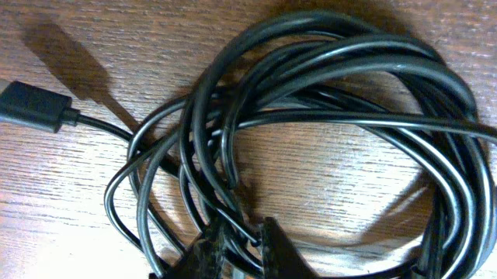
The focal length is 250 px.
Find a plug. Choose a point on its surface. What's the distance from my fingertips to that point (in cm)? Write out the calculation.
Where the fingertips would meet: at (246, 229), depth ≈ 9.5 cm
Plug: at (35, 108), depth ≈ 8.1 cm
Forward = object depth − fingertip depth = 8.1 − 9.5 = -1.4 cm
Right of the fingertips ≈ -6.9 cm
Down from the fingertips ≈ -4.4 cm
Total distance = √(forward² + right² + down²) = √((-1.4)² + (-6.9)² + (-4.4)²) = 8.3 cm
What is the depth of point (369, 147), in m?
0.09
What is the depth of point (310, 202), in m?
0.10
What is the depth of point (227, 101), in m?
0.08
